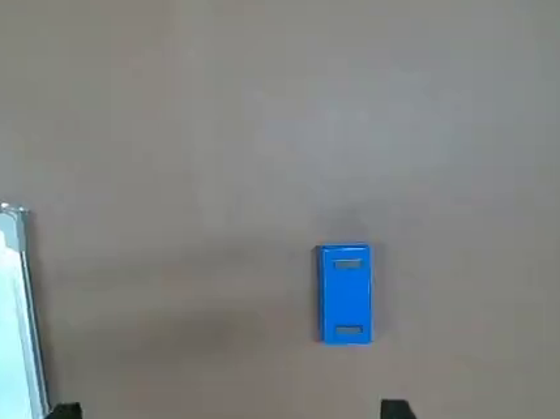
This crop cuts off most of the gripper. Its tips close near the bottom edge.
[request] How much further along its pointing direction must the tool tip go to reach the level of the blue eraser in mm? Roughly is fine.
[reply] 382
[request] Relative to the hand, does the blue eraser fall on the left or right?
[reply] right
